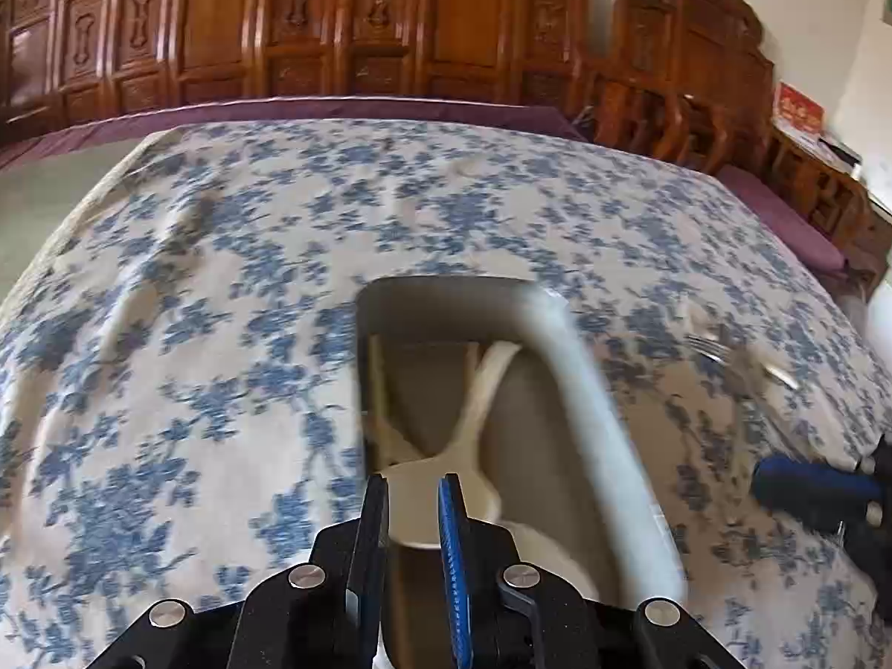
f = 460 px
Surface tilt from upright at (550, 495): 89 deg
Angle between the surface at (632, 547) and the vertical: 2 deg
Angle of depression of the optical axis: 43 deg
